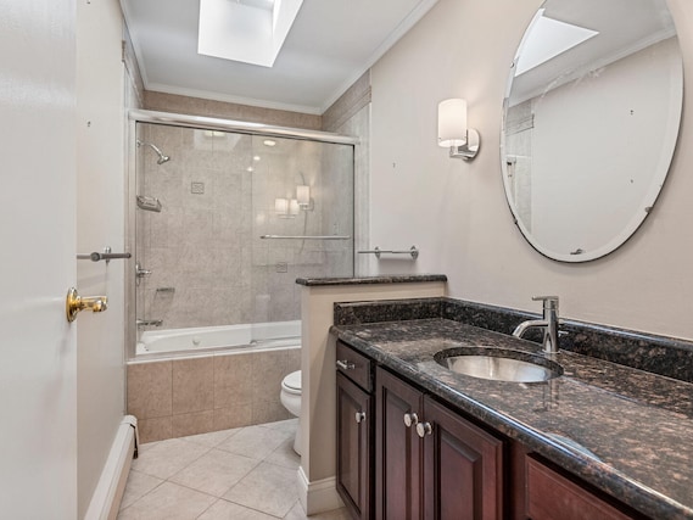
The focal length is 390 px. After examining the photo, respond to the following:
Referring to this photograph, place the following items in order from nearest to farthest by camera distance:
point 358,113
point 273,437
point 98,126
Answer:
point 98,126, point 273,437, point 358,113

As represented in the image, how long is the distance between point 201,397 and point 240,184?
1702 millimetres

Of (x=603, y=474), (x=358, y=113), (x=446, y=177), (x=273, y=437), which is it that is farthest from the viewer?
(x=358, y=113)

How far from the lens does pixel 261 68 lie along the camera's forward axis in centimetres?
294

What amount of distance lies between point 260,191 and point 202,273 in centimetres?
83

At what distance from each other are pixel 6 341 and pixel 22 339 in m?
0.05

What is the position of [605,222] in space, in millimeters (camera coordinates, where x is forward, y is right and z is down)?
(1226, 806, -117)

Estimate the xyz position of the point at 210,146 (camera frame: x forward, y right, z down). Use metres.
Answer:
(3.16, -1.11, -0.92)

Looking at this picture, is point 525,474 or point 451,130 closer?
point 525,474

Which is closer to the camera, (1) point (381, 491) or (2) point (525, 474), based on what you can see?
(2) point (525, 474)

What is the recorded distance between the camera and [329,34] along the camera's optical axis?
7.93ft

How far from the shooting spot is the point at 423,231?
7.07 ft

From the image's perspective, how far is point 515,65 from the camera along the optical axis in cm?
154

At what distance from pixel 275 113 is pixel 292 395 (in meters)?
2.63

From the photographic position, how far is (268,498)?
5.96 feet

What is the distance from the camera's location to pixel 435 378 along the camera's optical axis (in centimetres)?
101

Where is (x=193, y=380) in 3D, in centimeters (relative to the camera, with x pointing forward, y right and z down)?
(245, -97, 76)

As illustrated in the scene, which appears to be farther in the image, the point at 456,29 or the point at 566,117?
the point at 456,29

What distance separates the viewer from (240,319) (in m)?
3.23

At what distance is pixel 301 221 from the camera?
11.2ft

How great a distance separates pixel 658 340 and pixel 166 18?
2.82m

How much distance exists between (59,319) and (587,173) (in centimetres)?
149

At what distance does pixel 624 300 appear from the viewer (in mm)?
1173
